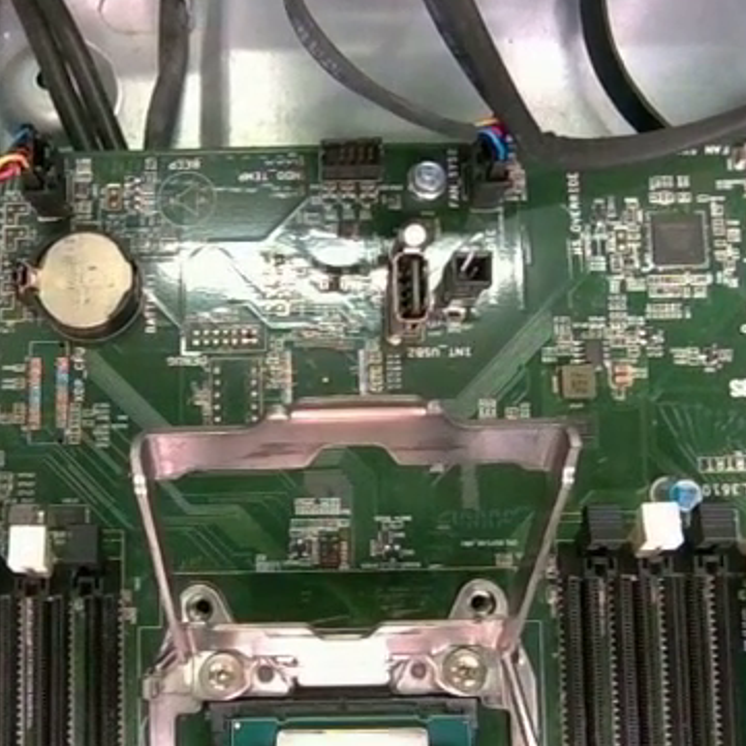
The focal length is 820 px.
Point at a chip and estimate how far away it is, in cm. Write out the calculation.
Pixel: (676, 230)
Edge pixels: (651, 238), (705, 238)
Span in the image = 705 - 651 = 54 px
True span ≈ 1.1 cm
Depth = focal length · true span / span in the image = 820 · 1.1 / 54 = 16.7 cm
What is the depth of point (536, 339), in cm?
16.8
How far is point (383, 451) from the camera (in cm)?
16.9
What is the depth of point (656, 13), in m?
0.19
